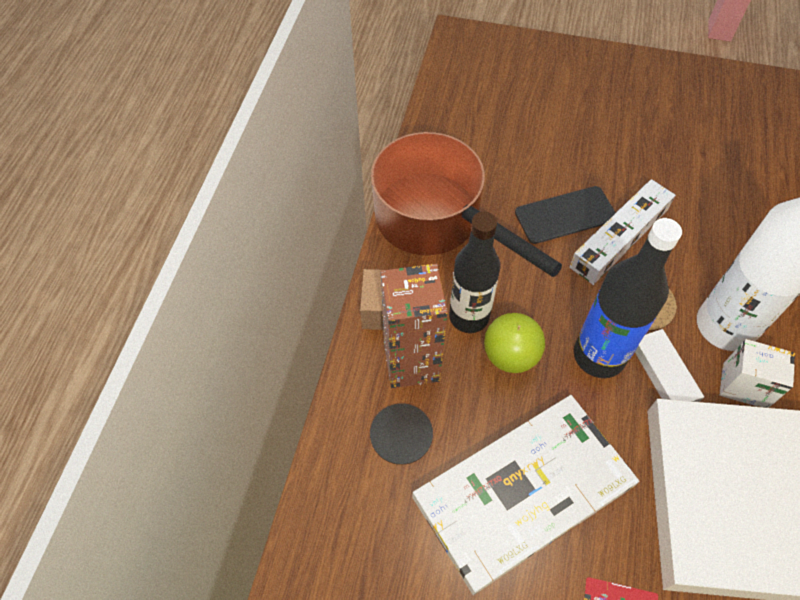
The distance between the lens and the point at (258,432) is 1.416 meters.
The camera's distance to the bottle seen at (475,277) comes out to 0.914 meters.
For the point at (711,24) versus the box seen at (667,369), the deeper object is the point at (711,24).
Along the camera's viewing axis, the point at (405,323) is 0.837 meters out.
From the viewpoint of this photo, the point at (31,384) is 1.941 meters away.
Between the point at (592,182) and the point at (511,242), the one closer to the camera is the point at (511,242).
